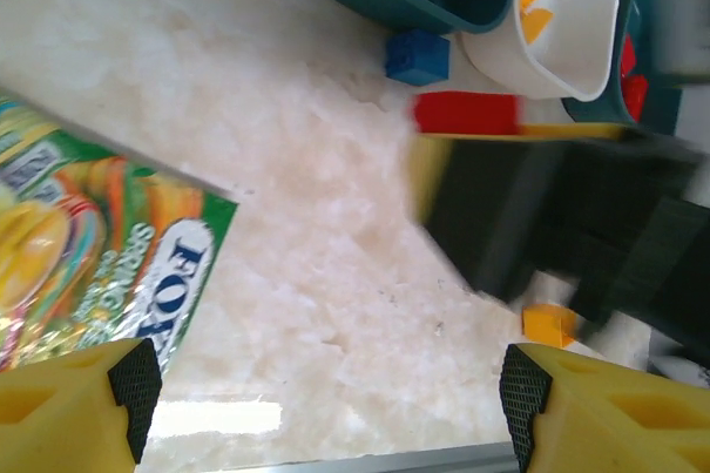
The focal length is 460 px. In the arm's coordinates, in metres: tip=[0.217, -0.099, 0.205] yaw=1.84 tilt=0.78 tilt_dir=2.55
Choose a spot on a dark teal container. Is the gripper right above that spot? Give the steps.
Dark teal container: pixel (471, 2)
Spot straight below the gripper: (126, 269)
Gap right in the image ≈ 0.249 m
Gap up in the image ≈ 0.194 m
Image right, in the arm's axes = (cos(yaw), sin(yaw)) = (cos(1.84), sin(1.84)) = (-0.266, 0.964)
Image up, in the arm's axes = (-sin(yaw), cos(yaw)) = (-0.964, -0.266)
Move = gap right · image right + gap up · image up = 0.249 · (-0.266, 0.964) + 0.194 · (-0.964, -0.266) = (-0.253, 0.188) m
Target = tip + move = (0.217, -0.099) + (-0.253, 0.188) = (-0.036, 0.089) m
Distance to move = √((-0.253)² + 0.188²) = 0.315 m
Lined up (within 0.02 m)? 0.315 ≥ 0.02, so no
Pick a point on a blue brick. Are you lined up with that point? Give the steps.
Blue brick: pixel (417, 53)
Spot straight below the gripper: (126, 269)
Gap right in the image ≈ 0.198 m
Gap up in the image ≈ 0.146 m
Image right, in the arm's axes = (cos(yaw), sin(yaw)) = (cos(1.84), sin(1.84)) = (-0.266, 0.964)
Image up, in the arm's axes = (-sin(yaw), cos(yaw)) = (-0.964, -0.266)
Move = gap right · image right + gap up · image up = 0.198 · (-0.266, 0.964) + 0.146 · (-0.964, -0.266) = (-0.193, 0.152) m
Target = tip + move = (0.217, -0.099) + (-0.193, 0.152) = (0.024, 0.053) m
Distance to move = √((-0.193)² + 0.152²) = 0.246 m
Lined up (within 0.02 m)? 0.246 ≥ 0.02, so no
